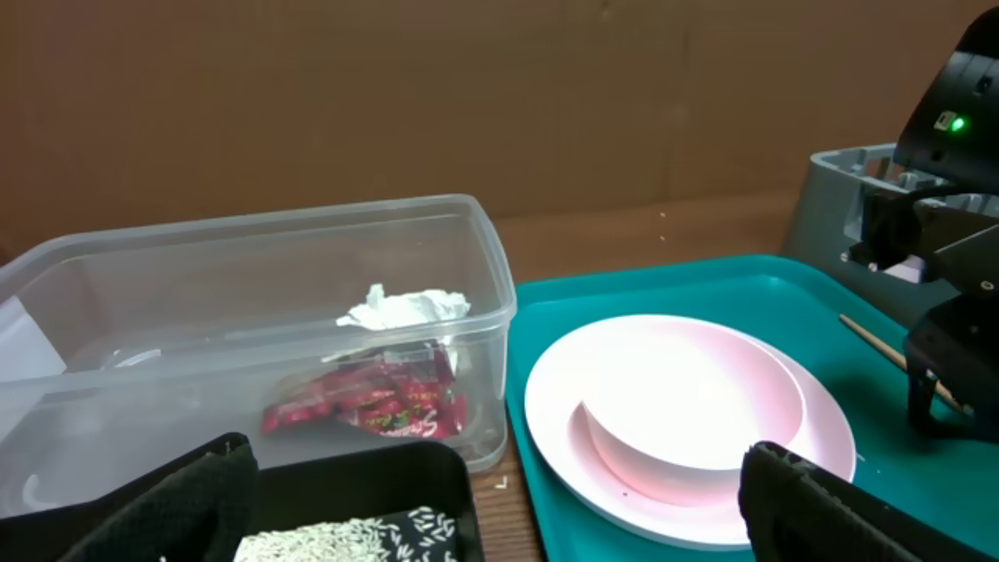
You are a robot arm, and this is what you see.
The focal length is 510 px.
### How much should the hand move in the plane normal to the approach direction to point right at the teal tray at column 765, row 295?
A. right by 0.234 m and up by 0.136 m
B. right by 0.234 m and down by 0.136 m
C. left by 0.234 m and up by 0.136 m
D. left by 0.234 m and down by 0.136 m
B

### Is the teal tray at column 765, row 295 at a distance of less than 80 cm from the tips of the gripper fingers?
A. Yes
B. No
A

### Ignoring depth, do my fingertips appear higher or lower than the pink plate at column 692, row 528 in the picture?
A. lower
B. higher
B

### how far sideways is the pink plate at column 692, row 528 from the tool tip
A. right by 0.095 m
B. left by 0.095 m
A

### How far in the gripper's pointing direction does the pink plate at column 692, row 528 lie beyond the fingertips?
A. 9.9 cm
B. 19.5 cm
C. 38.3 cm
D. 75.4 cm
A

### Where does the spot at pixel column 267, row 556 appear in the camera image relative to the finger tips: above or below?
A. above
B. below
B

